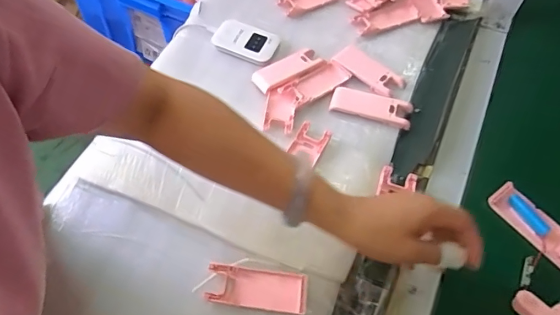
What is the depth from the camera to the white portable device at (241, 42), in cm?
67.0
